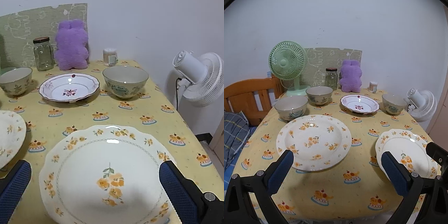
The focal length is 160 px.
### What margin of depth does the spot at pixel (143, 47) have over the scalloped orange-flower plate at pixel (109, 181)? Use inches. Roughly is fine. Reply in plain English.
It's 20 inches deeper.

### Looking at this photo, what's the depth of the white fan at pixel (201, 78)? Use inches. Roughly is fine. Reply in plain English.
Around 26 inches.

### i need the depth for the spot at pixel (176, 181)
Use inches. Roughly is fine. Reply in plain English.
The spot at pixel (176, 181) sits about 3 inches away.

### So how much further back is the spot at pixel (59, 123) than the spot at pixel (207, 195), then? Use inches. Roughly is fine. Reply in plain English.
Looks like 12 inches.

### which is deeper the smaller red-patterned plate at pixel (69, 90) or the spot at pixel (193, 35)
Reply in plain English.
That's the spot at pixel (193, 35).

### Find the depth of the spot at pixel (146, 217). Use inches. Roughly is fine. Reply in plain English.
Around 7 inches.

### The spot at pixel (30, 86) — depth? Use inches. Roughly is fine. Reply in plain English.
It's 21 inches away.

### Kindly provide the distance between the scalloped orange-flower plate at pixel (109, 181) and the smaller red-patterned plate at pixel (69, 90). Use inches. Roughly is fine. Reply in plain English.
It's about 13 inches.

